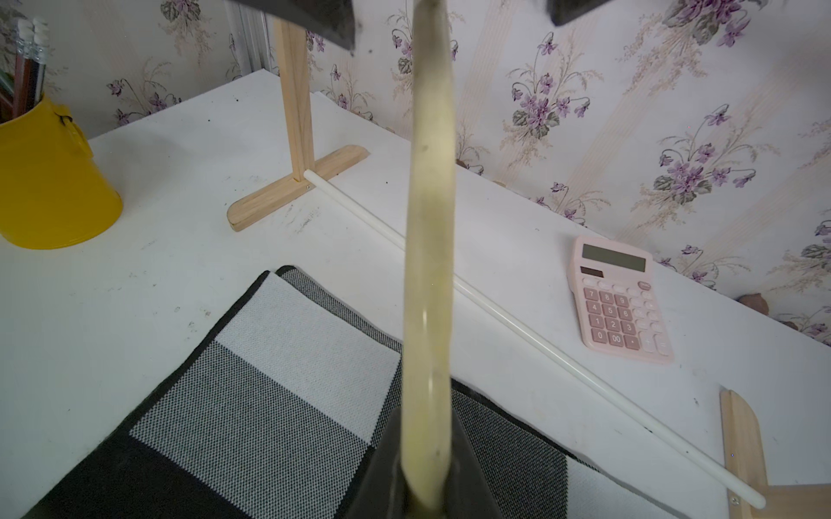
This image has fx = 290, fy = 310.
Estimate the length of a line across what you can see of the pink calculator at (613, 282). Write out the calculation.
Physical size ~ 15.0 cm
Edges: (603, 238), (630, 357)
Size in pixels = sqrt((630 - 603)**2 + (357 - 238)**2) = 122 px
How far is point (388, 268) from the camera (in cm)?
35.9
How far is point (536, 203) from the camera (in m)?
0.503
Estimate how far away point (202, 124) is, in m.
0.441
